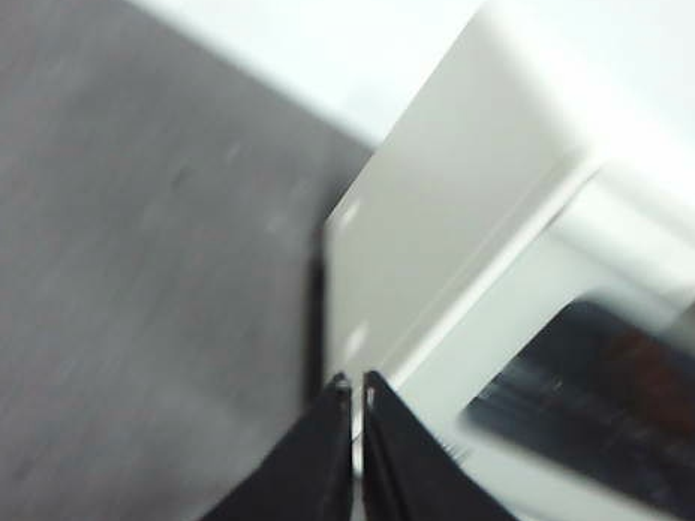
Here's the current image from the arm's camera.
The distance between the lens and the spot at pixel (631, 325) is twenty-eight centimetres.
The spot at pixel (481, 108) has a depth from the camera of thirty-three centimetres.
Looking at the spot at pixel (146, 249) and the spot at pixel (20, 9), the camera sits closer to the spot at pixel (146, 249).
The photo places the spot at pixel (249, 241) at a depth of forty-seven centimetres.
Looking through the camera, the spot at pixel (322, 63) is about sixty-eight centimetres away.
